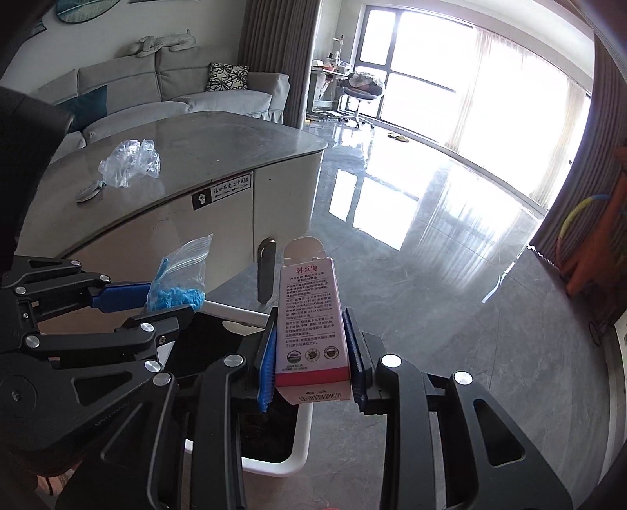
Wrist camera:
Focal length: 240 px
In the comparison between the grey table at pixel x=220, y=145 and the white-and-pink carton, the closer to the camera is the white-and-pink carton.
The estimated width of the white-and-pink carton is 3 cm.
